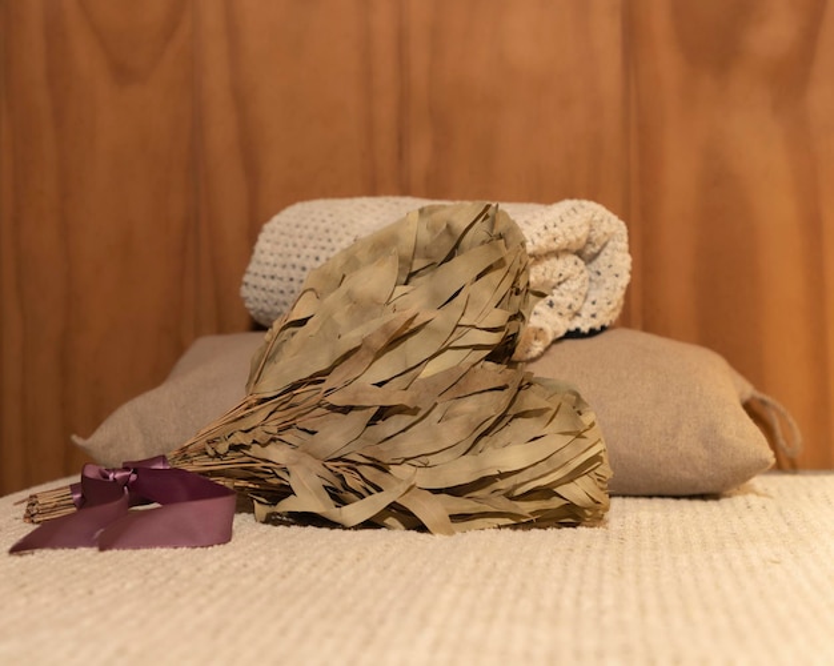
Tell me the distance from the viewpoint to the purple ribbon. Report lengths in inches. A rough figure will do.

33

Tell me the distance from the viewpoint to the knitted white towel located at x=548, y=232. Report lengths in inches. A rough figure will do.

43

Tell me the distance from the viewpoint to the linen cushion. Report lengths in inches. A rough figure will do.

42

